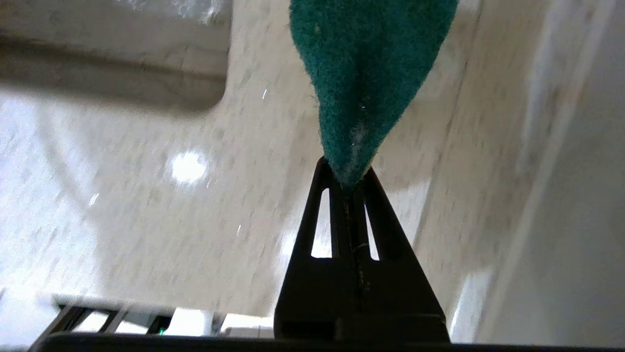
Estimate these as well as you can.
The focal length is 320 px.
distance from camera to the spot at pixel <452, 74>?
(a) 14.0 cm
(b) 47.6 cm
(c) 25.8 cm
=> a
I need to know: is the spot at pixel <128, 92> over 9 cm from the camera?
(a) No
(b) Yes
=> b
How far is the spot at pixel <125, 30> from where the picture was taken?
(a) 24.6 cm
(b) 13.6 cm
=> b
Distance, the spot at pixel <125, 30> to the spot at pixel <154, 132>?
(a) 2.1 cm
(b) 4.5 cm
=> b
